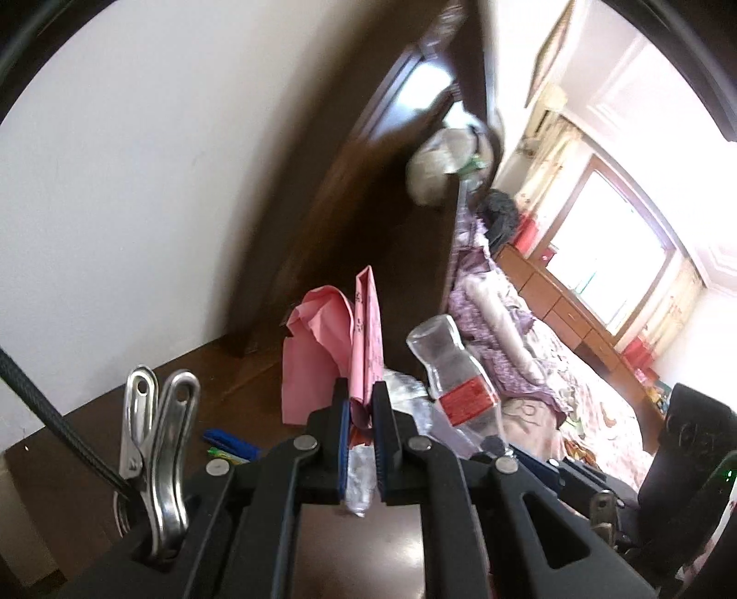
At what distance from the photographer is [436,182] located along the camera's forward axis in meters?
0.317

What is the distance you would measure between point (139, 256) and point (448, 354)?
8.21 inches

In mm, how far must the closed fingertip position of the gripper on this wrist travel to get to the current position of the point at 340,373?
17

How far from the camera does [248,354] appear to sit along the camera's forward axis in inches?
12.12

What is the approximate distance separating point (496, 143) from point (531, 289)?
7.025 feet

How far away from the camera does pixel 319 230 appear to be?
0.860ft

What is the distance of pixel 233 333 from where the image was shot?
0.997 ft

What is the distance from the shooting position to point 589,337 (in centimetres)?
219.0

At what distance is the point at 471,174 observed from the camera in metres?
0.441

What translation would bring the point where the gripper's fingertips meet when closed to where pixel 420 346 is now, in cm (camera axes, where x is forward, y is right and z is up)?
(3.1, 3.8, 1.6)

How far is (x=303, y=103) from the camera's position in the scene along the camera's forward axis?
0.171 meters

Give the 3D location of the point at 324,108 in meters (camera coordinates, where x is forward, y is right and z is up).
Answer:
(0.183, -0.025, 0.167)

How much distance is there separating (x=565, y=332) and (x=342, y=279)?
2.874 metres

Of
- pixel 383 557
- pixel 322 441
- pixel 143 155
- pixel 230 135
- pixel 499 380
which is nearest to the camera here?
pixel 322 441

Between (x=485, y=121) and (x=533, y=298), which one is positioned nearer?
(x=485, y=121)

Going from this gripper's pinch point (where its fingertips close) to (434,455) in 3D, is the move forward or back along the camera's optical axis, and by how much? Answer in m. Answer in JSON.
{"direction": "back", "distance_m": 0.064}

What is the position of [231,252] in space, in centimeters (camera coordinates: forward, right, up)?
(23.2, -11.2, 5.6)

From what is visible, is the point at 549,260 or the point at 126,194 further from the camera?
the point at 549,260

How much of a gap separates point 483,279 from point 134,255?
0.634m

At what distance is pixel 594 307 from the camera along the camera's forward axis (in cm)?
247.8

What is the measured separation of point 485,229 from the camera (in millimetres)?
2382

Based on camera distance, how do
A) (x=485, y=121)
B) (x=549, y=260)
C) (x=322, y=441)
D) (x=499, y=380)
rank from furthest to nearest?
1. (x=549, y=260)
2. (x=499, y=380)
3. (x=485, y=121)
4. (x=322, y=441)

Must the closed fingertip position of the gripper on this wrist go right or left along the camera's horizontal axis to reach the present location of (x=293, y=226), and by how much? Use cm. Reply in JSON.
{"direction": "left", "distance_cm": 5.4}

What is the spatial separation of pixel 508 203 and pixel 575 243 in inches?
41.65

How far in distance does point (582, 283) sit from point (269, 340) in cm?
350.7

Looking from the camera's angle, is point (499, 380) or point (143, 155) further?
point (499, 380)

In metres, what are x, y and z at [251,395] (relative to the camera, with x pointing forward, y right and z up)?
(0.268, -0.107, -0.082)
